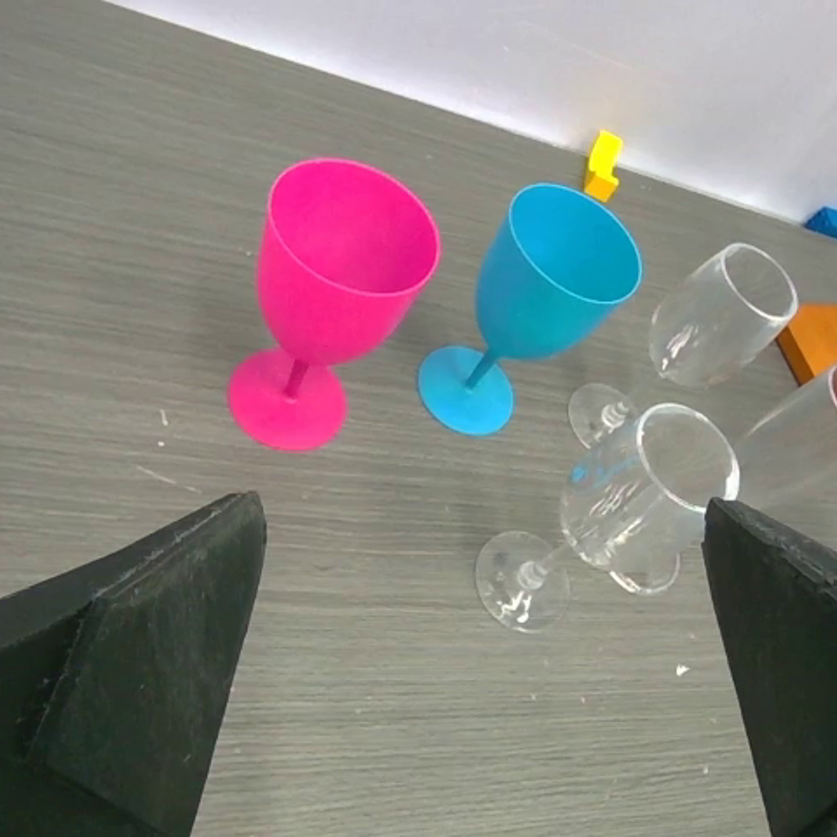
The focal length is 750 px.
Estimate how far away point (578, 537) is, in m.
0.39
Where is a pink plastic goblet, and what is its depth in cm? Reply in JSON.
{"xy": [349, 248], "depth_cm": 41.5}
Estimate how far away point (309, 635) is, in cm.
41.6
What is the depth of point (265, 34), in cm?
64.1
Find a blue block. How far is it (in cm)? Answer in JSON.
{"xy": [830, 225], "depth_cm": 89.9}
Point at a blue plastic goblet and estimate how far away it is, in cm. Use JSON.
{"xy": [579, 260], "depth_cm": 46.4}
